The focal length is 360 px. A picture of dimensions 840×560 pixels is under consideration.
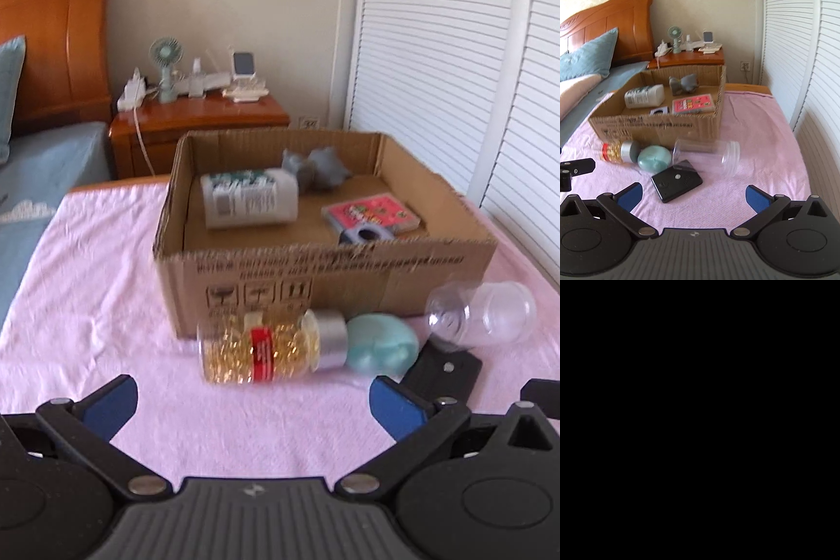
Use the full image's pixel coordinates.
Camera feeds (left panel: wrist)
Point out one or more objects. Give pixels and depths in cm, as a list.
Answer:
- cardboard box [326, 272]: 23.0 cm
- pill bottle [263, 352]: 20.7 cm

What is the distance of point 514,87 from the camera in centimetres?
48.6

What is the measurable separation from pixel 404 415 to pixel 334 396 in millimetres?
127

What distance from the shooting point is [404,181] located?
385mm

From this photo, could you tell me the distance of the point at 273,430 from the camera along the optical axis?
20.7 centimetres

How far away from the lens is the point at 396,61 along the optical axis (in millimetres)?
891

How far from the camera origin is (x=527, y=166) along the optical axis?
1.678 feet

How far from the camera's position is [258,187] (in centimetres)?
30.2

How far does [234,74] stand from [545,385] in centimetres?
106.6

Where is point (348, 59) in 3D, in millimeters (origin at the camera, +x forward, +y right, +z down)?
(1141, 265, -810)

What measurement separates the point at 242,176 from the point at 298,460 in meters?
0.24

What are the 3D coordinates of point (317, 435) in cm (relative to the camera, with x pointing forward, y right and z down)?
(20.6, 2.4, 9.5)

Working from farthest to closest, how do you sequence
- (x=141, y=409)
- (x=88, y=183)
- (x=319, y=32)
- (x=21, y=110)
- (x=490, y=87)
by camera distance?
(x=319, y=32), (x=21, y=110), (x=88, y=183), (x=490, y=87), (x=141, y=409)

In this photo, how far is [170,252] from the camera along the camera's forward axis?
0.24m

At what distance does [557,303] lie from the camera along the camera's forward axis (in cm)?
31.0

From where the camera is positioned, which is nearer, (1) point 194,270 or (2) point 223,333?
(1) point 194,270

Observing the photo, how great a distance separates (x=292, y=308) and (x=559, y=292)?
1.718 ft

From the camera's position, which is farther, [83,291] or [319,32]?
[319,32]
